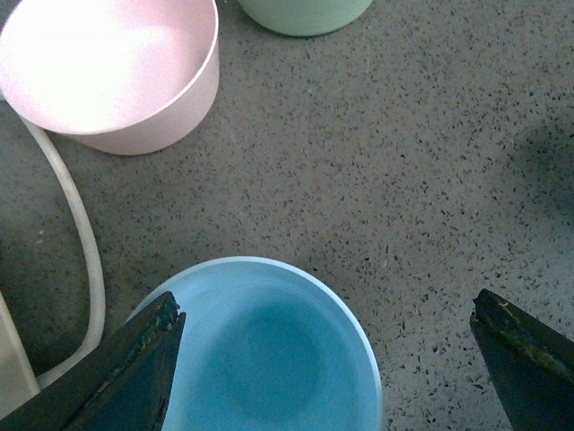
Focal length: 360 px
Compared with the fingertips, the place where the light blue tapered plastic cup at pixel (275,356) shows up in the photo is lower.
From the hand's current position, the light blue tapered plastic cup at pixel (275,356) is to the left.
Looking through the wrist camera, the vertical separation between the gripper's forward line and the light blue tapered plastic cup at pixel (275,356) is 0.08m down.
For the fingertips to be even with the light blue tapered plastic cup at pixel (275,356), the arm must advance 0.04m.
